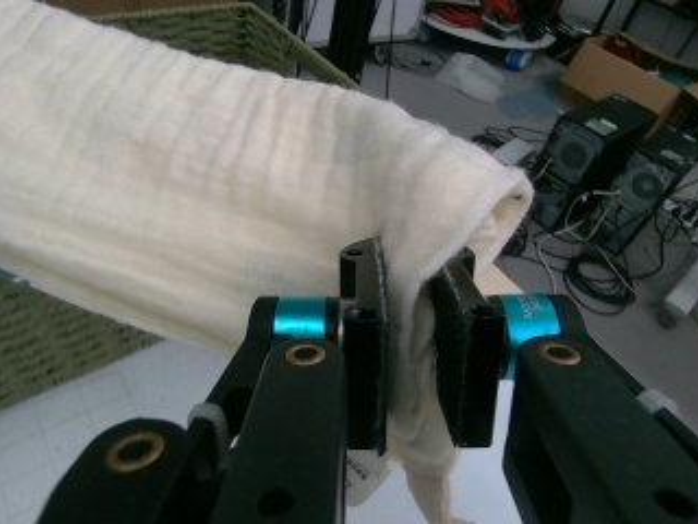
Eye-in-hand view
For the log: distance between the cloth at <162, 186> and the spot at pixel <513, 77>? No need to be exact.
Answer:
approx 2717 mm
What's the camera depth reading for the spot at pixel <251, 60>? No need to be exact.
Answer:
Roughly 485 mm from the viewpoint.
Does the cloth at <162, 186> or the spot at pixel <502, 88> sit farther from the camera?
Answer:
The spot at pixel <502, 88> is further away.
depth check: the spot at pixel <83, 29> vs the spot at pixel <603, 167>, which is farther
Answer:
The spot at pixel <603, 167> is the farther one.
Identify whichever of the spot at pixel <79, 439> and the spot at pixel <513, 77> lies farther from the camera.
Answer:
The spot at pixel <513, 77> is the more distant one.
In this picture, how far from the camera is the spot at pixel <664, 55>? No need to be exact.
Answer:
Its depth is about 2303 mm.
